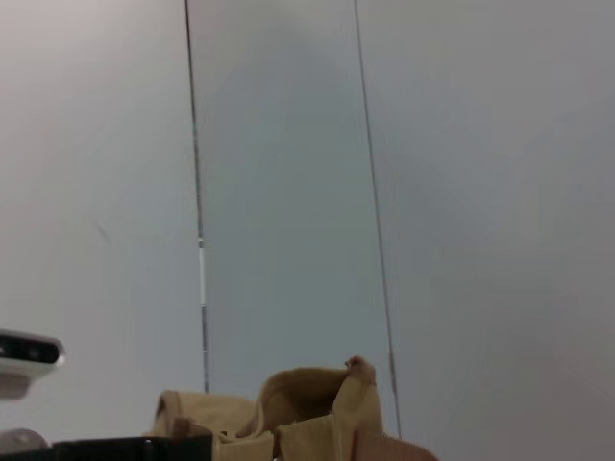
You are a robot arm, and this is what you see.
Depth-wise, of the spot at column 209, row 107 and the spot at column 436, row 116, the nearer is the spot at column 436, row 116.
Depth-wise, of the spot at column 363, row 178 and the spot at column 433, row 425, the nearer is the spot at column 433, row 425.
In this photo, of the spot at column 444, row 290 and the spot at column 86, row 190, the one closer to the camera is the spot at column 444, row 290.
